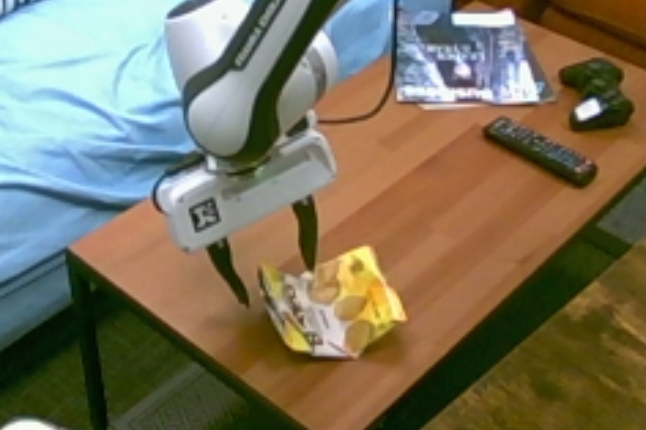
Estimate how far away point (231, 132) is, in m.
0.988
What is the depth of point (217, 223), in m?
1.165
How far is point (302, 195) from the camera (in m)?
1.209
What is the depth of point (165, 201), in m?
1.145
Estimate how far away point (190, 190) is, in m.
1.140
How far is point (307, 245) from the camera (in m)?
1.236
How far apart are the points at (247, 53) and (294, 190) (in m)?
0.283
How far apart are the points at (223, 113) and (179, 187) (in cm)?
18.2
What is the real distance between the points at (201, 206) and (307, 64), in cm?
21.4
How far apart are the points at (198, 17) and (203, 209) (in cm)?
21.2
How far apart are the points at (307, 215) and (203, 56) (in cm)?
24.6
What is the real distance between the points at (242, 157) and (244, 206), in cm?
18.0
